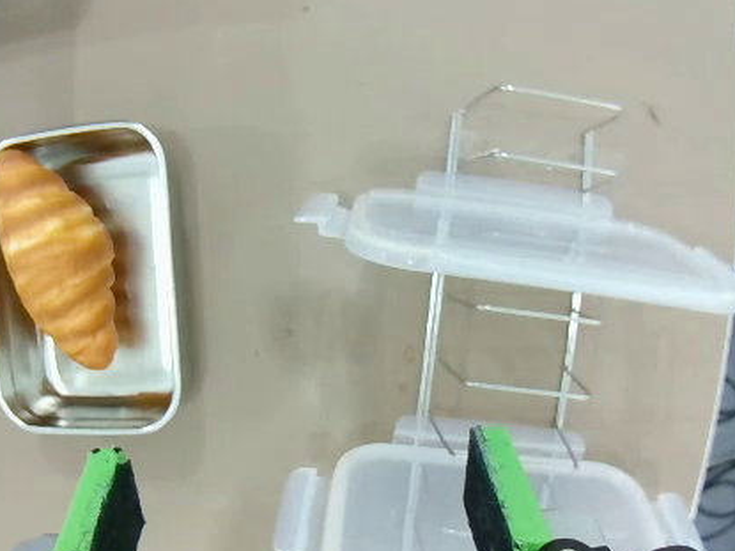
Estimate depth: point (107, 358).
It's roughly 15.2in from the lens.
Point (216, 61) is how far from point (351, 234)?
About 8.5in, straight-line.
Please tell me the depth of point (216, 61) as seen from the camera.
It's 16.2in away.
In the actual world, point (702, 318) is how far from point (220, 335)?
Somewhere around 13.0in.
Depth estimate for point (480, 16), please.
Approximately 16.1in.
